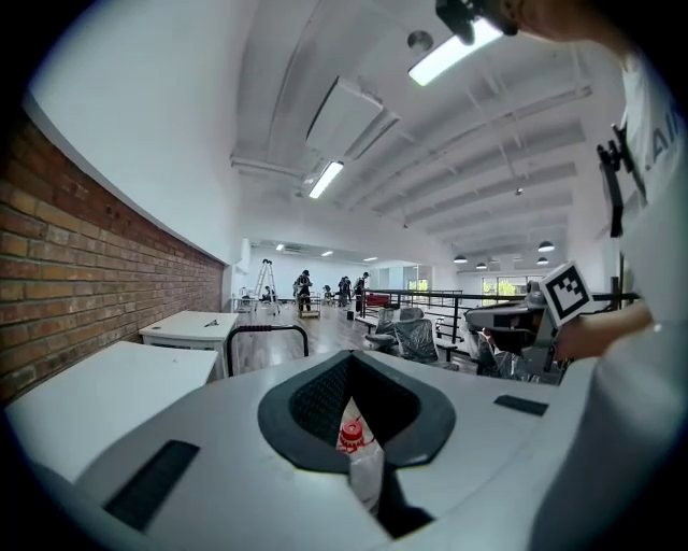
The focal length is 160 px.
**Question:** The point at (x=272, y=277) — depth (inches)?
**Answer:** 210.4 in.

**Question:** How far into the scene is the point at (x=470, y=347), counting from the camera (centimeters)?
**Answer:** The depth is 144.8 cm.

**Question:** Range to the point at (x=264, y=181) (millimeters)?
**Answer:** Estimated at 2879 mm.

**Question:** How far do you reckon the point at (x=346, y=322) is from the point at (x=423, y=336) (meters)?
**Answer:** About 2.960 m.

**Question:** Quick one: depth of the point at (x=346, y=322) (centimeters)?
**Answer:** Somewhere near 460.1 cm.

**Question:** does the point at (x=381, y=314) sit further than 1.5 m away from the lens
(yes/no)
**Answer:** yes

